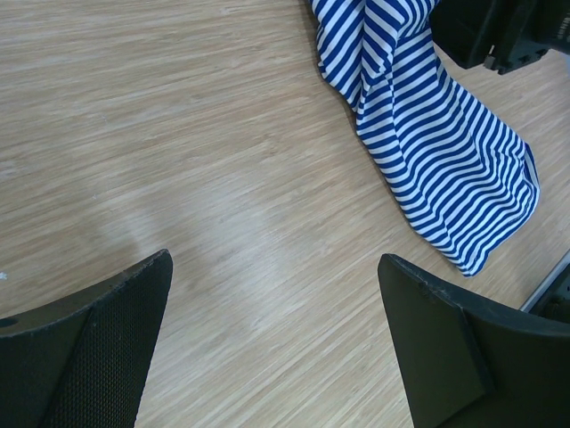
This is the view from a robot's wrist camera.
### Of the two, the spot at pixel (365, 250) and the spot at pixel (35, 191), which is closest to the camera? Reply in plain English.
The spot at pixel (35, 191) is nearer the lens.

### How far away from the viewer does the spot at pixel (152, 186) sit? Reply in plain English.
The spot at pixel (152, 186) sits about 20.9 centimetres away.

### How far is the spot at pixel (373, 300) from me, looking through this camera? Reply in plain English.
That's 29.2 centimetres.

### The spot at pixel (243, 226) is how far from the camera? Reply in plain English.
I'd estimate 23.7 centimetres.

### For this photo, is the spot at pixel (126, 155) or the spot at pixel (99, 404) closer to the camera? Reply in plain English.
The spot at pixel (99, 404) is closer.

### What is the direct line distance between the spot at pixel (99, 404) and the spot at pixel (365, 250)? Reply in plain English.
Best guess: 23.4 centimetres.

